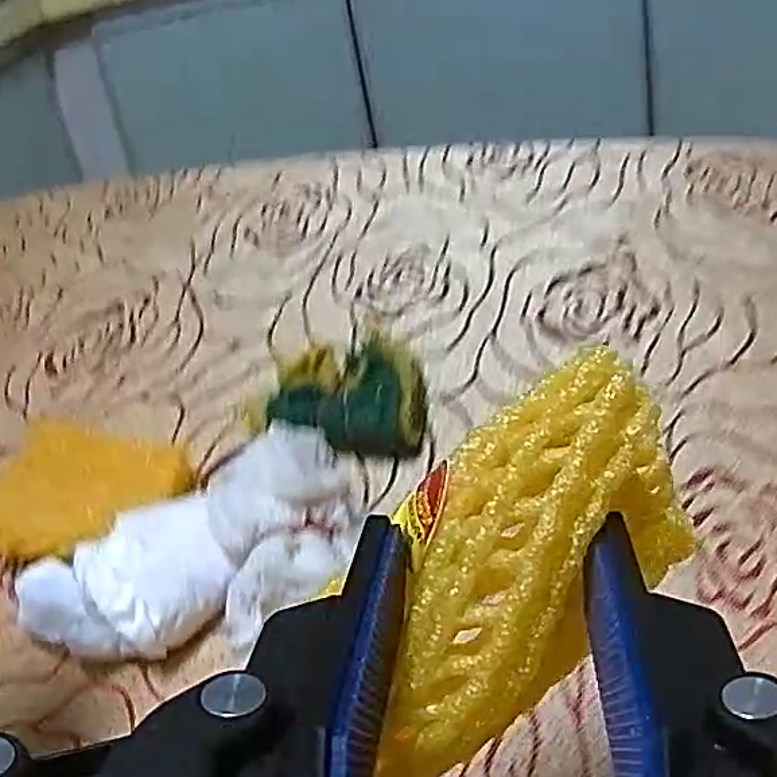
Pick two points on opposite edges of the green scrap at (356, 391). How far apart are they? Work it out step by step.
True size: about 6.0 cm
Opposite edges: (289, 364), (428, 421)
Size in pixels = sqrt((428 - 289)^2 + (421 - 364)^2) = 150 px
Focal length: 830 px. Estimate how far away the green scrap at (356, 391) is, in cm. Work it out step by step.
Depth = focal length * true size / size in pixels = 830 * 6.0 / 150 = 33.2 cm
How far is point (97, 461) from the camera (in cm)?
30.1
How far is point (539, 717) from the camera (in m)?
0.220
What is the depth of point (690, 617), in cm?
9.3
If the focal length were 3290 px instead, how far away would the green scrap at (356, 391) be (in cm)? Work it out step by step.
Depth = focal length * true size / size in pixels = 3290 * 6.0 / 150 = 131.6 cm
